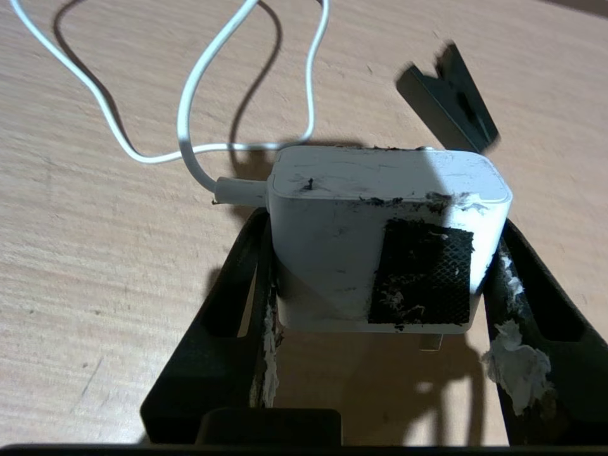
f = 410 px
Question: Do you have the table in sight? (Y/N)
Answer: Y.

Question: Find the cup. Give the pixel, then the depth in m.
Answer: I can't spot any cup.

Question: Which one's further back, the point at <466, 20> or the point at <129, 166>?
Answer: The point at <466, 20>.

